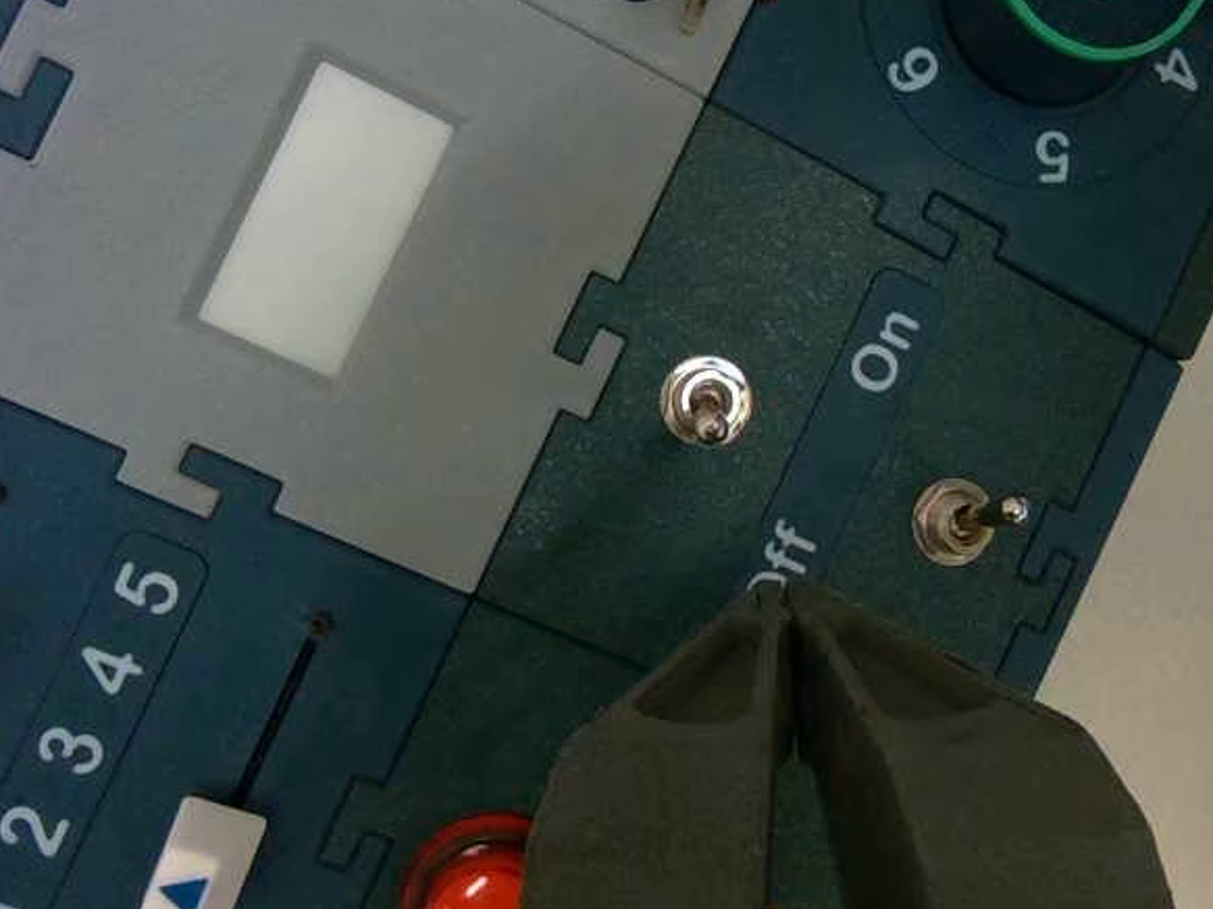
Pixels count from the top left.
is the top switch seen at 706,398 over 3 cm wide No
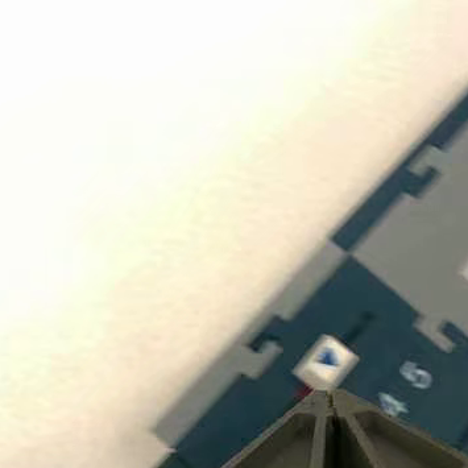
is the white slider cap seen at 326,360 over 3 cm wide No
